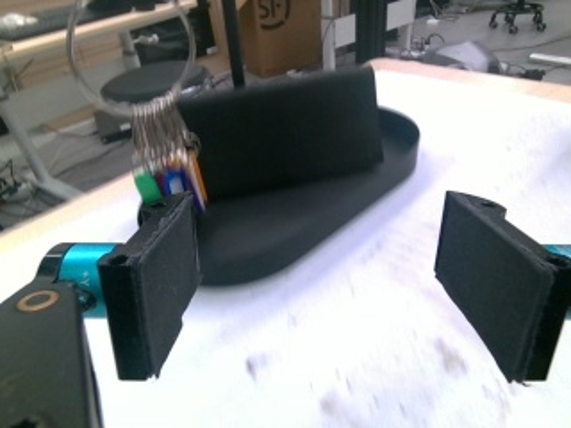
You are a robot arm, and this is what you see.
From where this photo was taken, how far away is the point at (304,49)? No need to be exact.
264 centimeters.
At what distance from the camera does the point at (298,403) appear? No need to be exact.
21 centimeters.
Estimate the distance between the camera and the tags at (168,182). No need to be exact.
31 centimeters.
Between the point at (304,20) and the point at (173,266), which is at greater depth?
The point at (304,20).
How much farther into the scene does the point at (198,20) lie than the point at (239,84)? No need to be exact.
225 centimeters.
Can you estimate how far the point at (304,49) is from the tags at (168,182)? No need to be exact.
259 centimeters.
